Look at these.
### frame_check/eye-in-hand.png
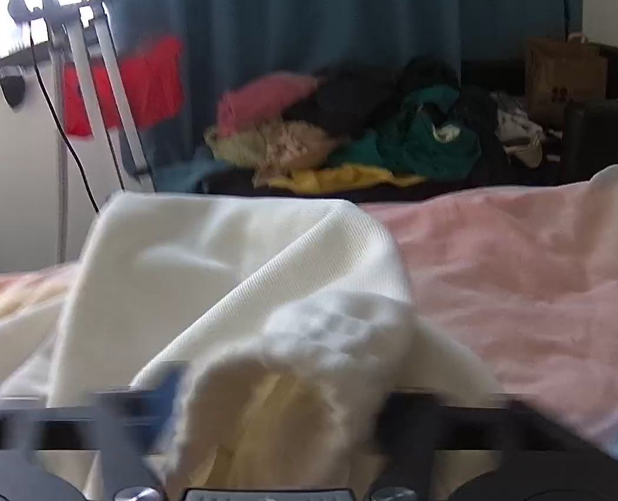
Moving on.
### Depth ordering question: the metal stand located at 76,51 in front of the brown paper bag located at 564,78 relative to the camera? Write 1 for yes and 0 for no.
1

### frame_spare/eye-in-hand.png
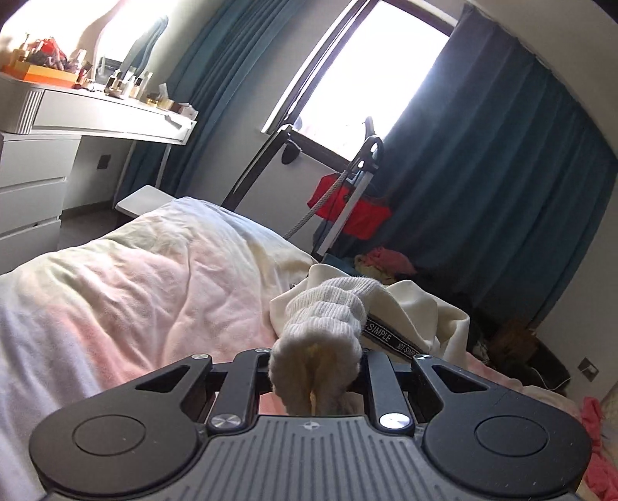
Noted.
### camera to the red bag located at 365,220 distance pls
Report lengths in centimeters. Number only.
133

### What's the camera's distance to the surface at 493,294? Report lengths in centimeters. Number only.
171

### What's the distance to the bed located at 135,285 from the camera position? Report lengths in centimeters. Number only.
28

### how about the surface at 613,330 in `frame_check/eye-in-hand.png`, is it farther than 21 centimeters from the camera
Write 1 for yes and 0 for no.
1

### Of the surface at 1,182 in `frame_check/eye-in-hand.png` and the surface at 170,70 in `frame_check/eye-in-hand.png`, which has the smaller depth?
surface at 170,70 in `frame_check/eye-in-hand.png`

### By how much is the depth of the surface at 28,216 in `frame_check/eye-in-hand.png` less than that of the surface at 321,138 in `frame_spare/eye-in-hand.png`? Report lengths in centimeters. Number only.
33

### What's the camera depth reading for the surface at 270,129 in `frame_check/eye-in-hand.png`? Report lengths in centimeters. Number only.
114

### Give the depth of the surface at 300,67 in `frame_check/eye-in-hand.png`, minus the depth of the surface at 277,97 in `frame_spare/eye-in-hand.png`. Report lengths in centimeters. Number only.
-24

